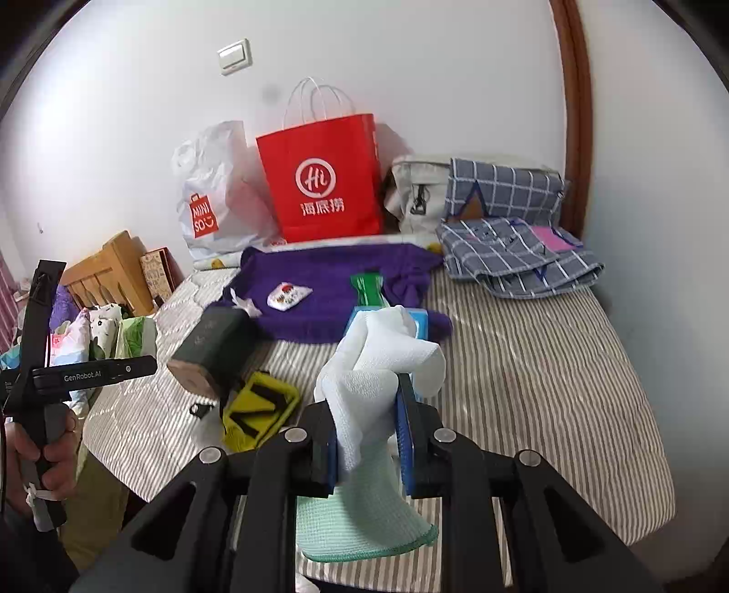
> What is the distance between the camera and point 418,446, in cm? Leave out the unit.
7.2
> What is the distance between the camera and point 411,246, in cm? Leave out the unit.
49.2
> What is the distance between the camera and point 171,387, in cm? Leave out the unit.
34.5
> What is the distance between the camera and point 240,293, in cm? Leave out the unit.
49.1
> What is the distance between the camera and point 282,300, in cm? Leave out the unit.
45.9
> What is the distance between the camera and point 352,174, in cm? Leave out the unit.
50.9
